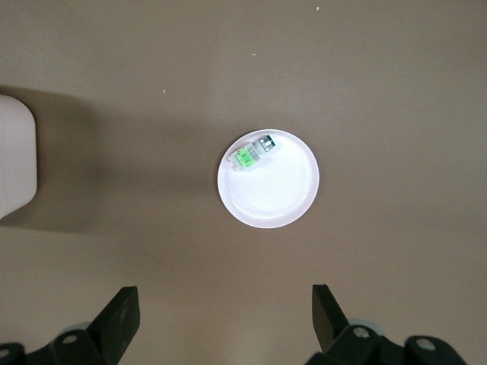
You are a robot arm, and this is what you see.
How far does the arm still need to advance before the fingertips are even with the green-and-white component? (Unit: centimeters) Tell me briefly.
For the fingertips to be even with the green-and-white component, the arm must advance 35.6cm.
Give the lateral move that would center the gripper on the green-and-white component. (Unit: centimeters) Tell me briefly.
To be in line with the green-and-white component, the fingertips should slide 1.3cm right.
